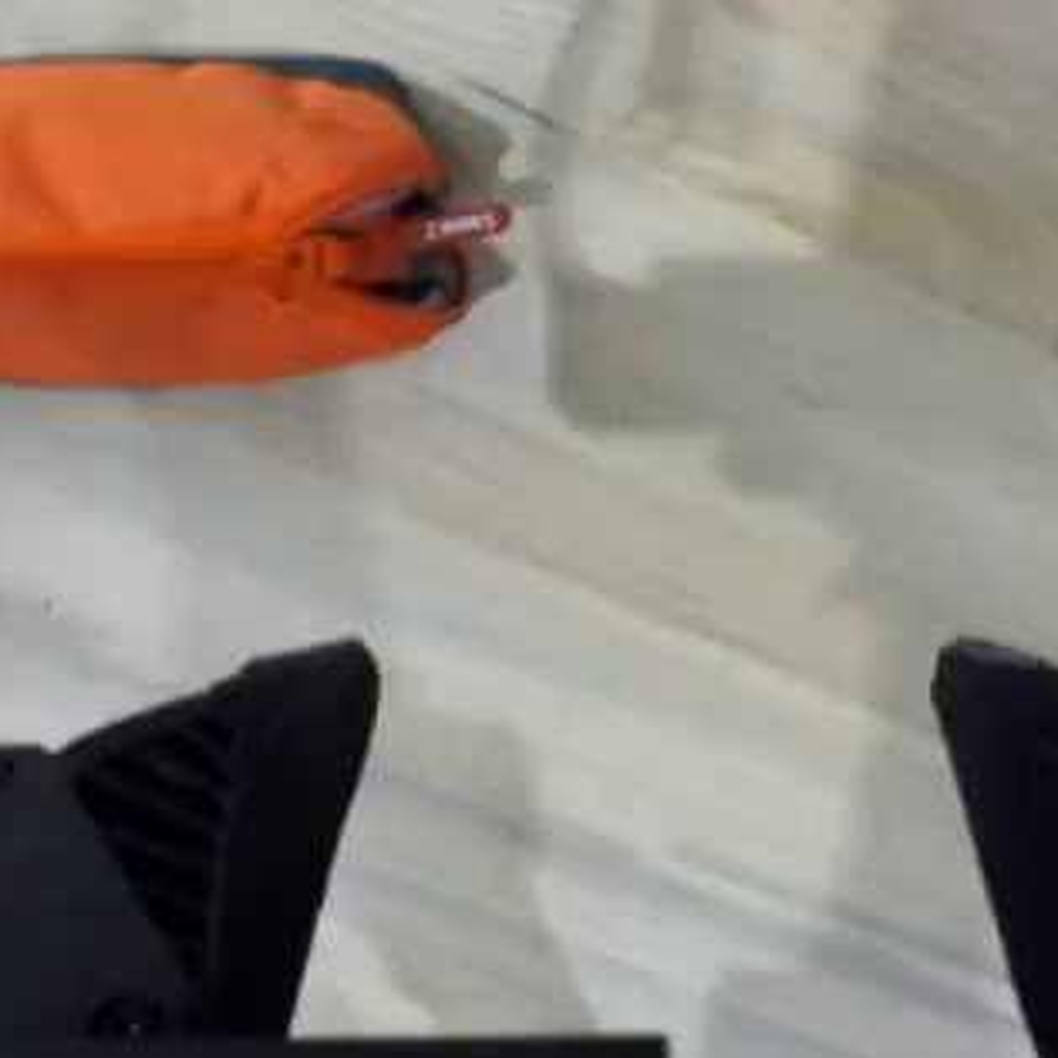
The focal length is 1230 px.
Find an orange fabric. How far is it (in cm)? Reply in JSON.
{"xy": [45, 234], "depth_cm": 29.2}
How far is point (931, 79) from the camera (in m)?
0.347
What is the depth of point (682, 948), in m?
0.490
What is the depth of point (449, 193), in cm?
37.0
